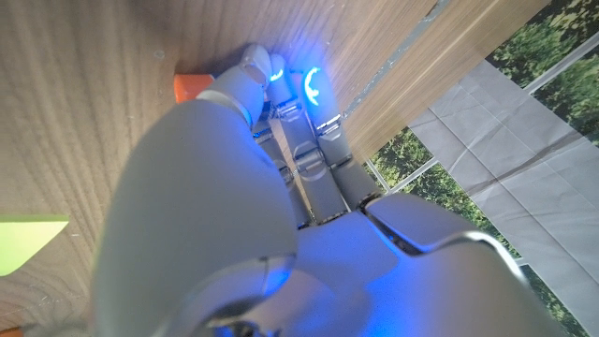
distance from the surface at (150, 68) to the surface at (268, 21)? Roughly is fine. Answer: That's roughly 5 centimeters.
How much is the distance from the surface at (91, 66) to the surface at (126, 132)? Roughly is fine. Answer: Close to 3 centimeters.
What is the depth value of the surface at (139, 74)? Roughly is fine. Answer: 7 centimeters.
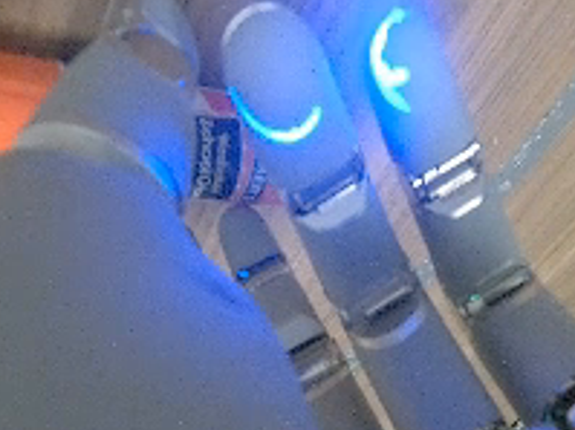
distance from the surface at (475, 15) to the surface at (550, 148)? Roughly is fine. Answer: That's roughly 9 centimeters.
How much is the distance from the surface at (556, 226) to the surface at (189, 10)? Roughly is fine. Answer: Close to 22 centimeters.
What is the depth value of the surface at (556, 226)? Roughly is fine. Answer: 31 centimeters.
